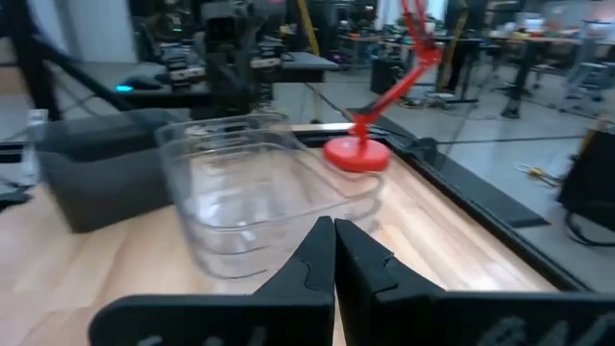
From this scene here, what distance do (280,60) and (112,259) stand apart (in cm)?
37.4

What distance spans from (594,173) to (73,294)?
99.16 inches

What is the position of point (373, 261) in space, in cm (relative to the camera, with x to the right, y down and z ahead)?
(1.6, 2.0, 7.2)

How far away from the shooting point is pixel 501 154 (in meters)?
2.91

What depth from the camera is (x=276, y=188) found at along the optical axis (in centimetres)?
55.2

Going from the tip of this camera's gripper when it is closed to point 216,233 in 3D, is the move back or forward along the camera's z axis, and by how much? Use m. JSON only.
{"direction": "forward", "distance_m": 0.102}

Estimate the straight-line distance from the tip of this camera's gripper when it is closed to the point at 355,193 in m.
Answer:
0.45

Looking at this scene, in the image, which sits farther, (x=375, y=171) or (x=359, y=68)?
(x=359, y=68)

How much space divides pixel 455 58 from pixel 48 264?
469.5 cm

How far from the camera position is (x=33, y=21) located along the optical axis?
1.741 feet

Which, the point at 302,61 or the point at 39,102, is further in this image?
the point at 302,61

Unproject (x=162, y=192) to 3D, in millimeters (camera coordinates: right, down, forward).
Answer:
(-213, 26, 467)

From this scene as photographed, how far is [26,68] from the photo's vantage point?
0.55 metres

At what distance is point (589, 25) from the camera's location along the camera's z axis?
13.045ft

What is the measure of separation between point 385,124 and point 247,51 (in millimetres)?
3145

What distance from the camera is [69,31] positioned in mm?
4357

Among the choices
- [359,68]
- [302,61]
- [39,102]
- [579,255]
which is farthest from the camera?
[359,68]

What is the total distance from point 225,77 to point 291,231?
1.049ft

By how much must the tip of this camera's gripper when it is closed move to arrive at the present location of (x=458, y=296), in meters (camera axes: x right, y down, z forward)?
(0.008, -0.004, -0.072)

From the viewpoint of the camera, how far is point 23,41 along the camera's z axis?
53.0 cm

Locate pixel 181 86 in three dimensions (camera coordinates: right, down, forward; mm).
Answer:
(-191, -138, 480)

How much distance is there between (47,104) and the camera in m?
0.58

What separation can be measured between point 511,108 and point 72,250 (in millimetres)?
4745

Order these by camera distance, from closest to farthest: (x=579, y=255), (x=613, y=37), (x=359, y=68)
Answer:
(x=579, y=255) → (x=613, y=37) → (x=359, y=68)

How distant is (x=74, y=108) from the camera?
61.2 centimetres

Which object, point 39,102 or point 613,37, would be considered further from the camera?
point 613,37

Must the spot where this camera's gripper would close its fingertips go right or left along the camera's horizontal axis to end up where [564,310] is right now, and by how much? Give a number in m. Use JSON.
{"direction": "right", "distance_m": 0.019}
